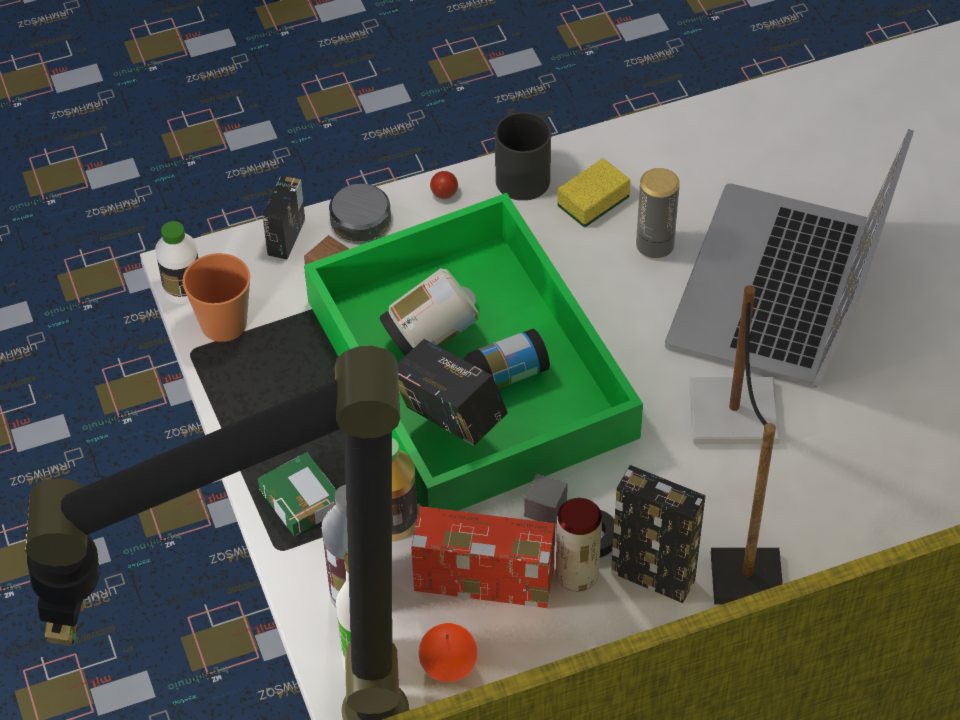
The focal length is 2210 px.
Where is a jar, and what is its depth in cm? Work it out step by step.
Position in the image: (430, 313)
Opposite edges: (394, 341), (463, 291)
Size in pixels = √((463 − 394)² + (341 − 291)²) = 85 px
True size ≈ 11.2 cm
Depth = focal length × true size ÷ size in pixels = 2210 × 11.2 ÷ 85 = 291.2 cm
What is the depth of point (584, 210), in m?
3.061
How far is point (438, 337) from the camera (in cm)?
289.0
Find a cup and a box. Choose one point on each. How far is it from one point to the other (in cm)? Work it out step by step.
Cup: pixel (219, 295), depth ≈ 299.1 cm
Box: pixel (298, 493), depth ≈ 278.5 cm
Difference in the image plane ≈ 28.3 cm
Depth difference = 299.1 − 278.5 = 20.6 cm
Distance = √(difference in the image plane² + depth difference²) = √(28.3² + 20.6²) = 35.0 cm
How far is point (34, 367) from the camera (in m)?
3.841
